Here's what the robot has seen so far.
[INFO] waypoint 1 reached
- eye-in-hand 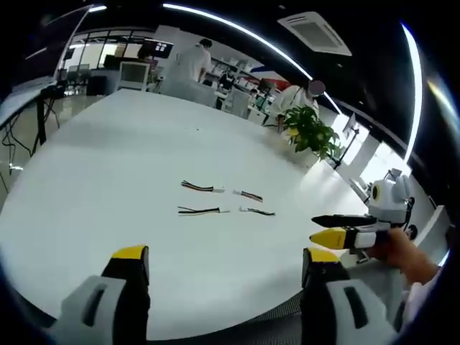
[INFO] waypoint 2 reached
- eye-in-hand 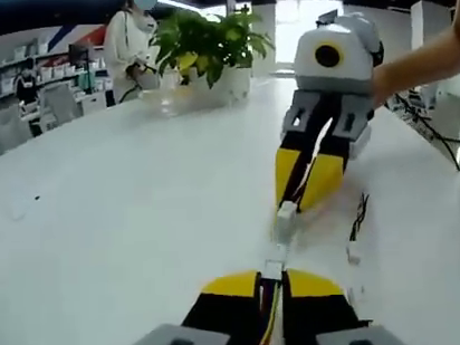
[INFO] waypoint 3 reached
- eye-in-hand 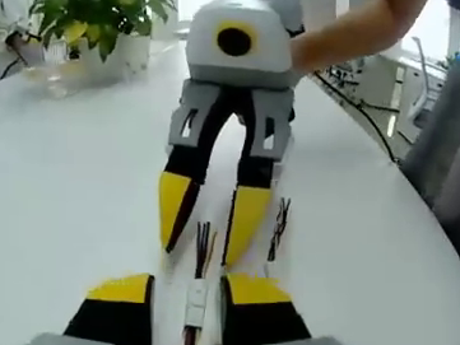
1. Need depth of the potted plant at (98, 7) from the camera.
46.4cm
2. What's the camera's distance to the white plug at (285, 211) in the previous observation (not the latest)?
15.8cm
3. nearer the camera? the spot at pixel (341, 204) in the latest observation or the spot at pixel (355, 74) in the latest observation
the spot at pixel (341, 204) in the latest observation
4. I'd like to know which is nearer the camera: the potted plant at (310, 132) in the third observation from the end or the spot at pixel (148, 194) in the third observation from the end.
the spot at pixel (148, 194) in the third observation from the end
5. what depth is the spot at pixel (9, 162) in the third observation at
26.7cm
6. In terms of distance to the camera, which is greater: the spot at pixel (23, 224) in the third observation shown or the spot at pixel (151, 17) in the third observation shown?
the spot at pixel (151, 17) in the third observation shown
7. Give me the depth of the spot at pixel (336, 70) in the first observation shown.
266.8cm
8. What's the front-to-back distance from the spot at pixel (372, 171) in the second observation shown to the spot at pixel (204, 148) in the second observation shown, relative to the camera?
11.9cm
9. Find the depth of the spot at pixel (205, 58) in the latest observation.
17.8cm
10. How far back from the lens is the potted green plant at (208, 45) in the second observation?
57.2cm
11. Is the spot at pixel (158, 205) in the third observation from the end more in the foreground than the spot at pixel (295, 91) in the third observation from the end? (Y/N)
Y
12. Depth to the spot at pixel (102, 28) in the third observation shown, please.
47.6cm
